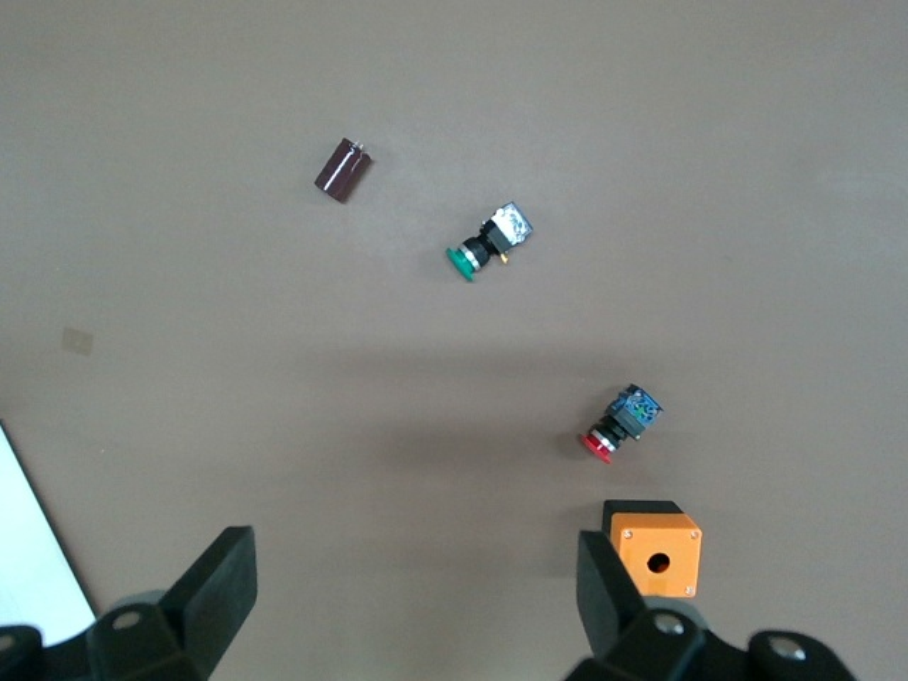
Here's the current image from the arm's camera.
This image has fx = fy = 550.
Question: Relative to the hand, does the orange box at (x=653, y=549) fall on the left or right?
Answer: Right

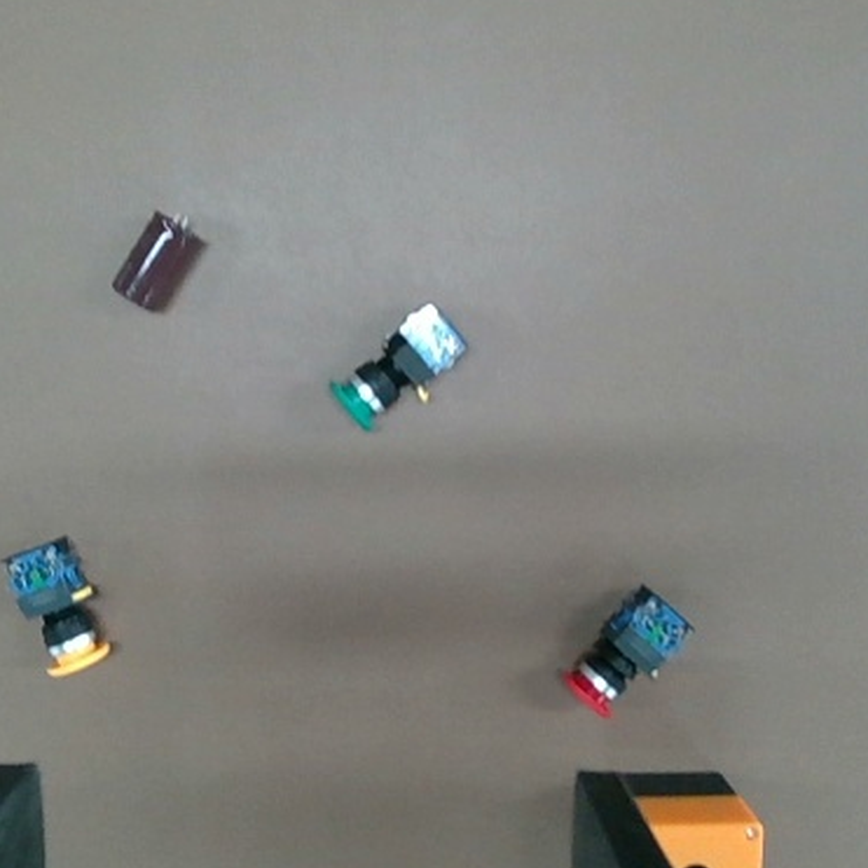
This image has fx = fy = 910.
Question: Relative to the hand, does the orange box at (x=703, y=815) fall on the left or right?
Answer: Right

